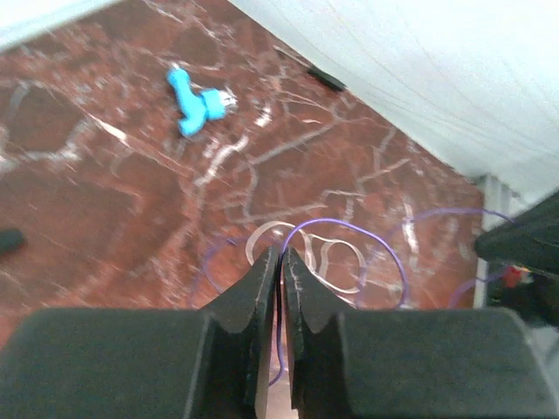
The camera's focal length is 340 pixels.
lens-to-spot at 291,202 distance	45.5 cm.
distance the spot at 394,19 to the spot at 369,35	4.8 cm.
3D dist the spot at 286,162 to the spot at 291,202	6.5 cm.
